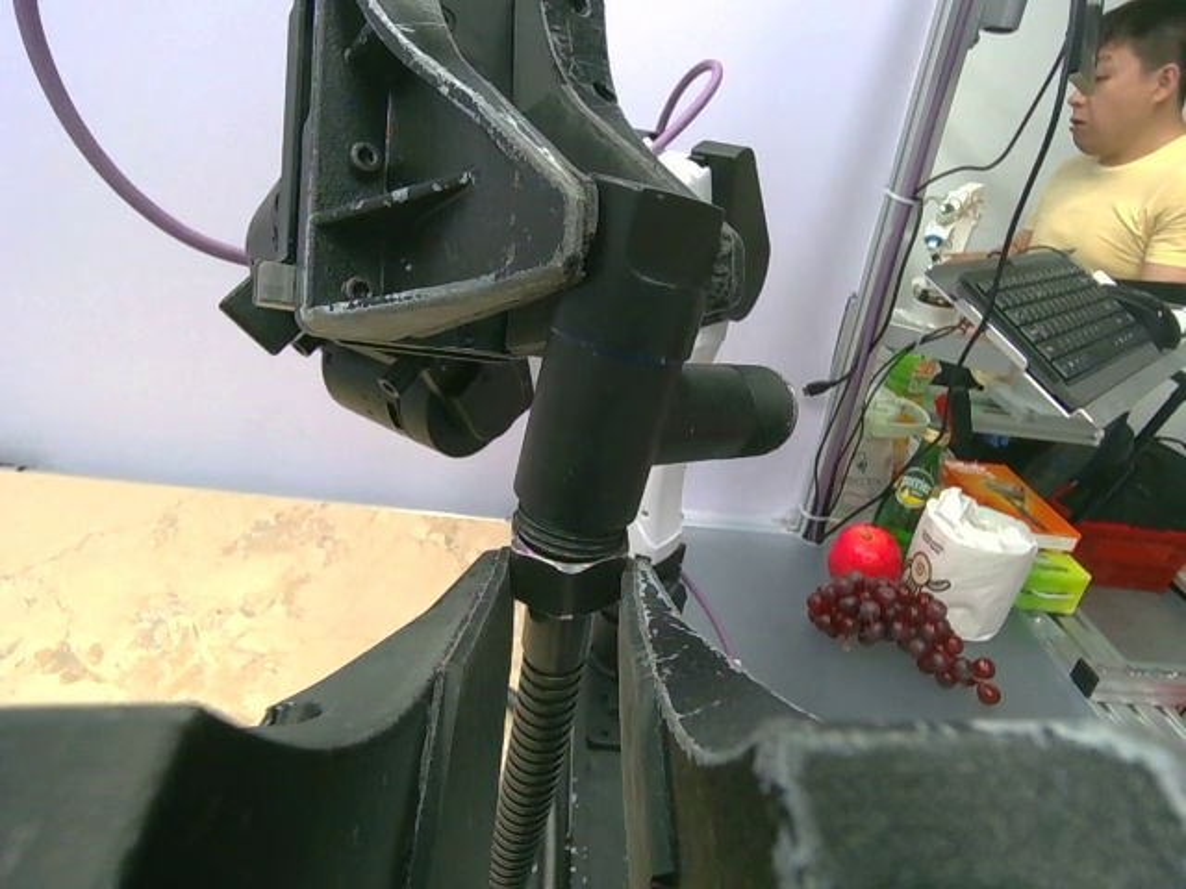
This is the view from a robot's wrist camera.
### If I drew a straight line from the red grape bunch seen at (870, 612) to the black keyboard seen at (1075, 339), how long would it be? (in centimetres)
Approx. 31.1 centimeters.

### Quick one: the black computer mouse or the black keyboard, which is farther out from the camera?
The black computer mouse.

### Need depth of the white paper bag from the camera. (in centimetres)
Approx. 72.2 centimeters.

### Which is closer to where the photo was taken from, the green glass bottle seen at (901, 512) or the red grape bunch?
The red grape bunch.

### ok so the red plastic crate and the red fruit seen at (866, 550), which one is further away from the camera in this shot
The red plastic crate.

